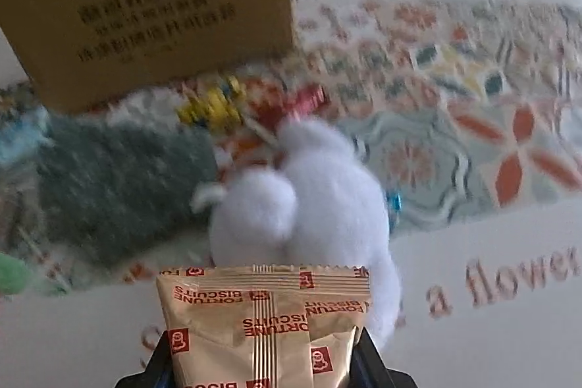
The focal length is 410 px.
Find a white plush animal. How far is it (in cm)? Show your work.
Pixel: (320, 210)
Opposite edges: (237, 176), (391, 255)
Apparent size = √((391 − 237)² + (255 − 176)²) = 173 px
True size ≈ 8.0 cm
Distance = focal length × true size ÷ apparent size = 410 × 8.0 ÷ 173 = 19.0 cm
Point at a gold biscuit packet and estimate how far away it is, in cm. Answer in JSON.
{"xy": [262, 340], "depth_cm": 9.6}
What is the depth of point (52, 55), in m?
0.274
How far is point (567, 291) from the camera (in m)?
0.192
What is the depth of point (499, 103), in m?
0.279
